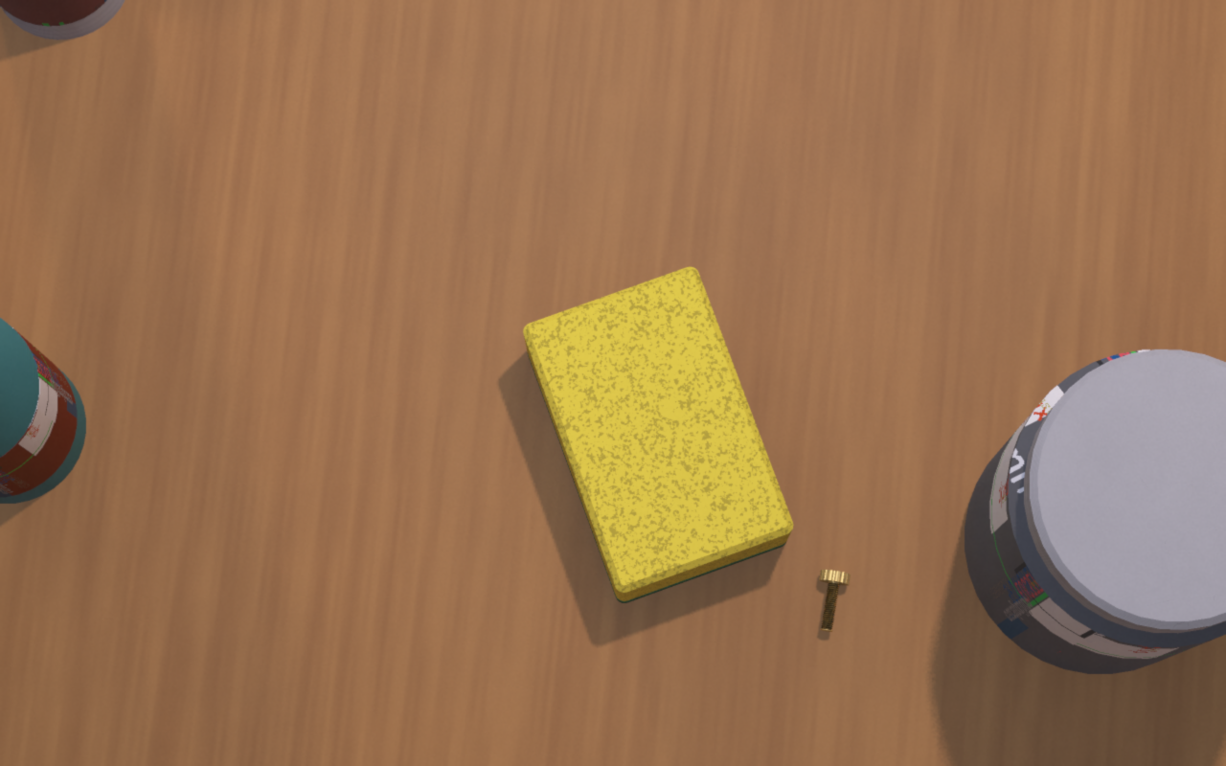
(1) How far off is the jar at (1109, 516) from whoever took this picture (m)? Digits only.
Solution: 0.733
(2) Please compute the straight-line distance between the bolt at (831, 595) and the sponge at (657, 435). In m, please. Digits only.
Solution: 0.078
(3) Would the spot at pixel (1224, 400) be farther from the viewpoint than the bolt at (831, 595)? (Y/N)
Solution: N
